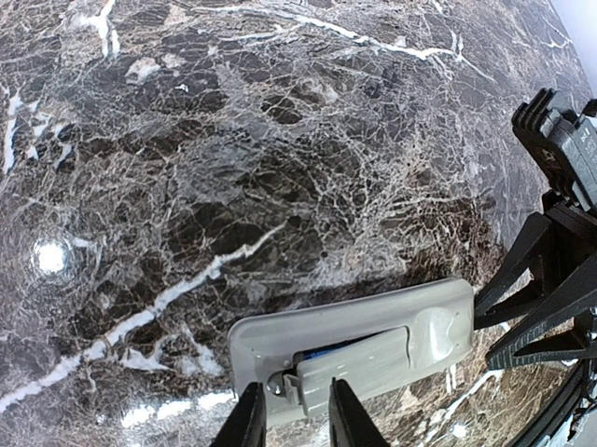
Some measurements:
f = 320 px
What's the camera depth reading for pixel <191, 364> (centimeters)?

12.5

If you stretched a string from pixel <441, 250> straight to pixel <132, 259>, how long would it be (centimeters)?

16.1

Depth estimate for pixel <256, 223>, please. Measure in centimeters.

13.8

